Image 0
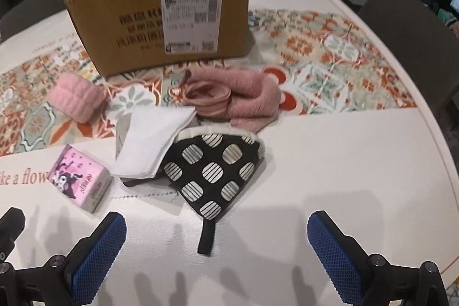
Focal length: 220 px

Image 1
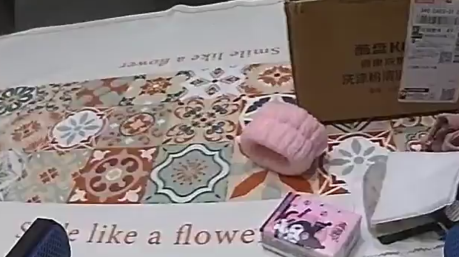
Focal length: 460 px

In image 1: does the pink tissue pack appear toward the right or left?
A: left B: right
B: right
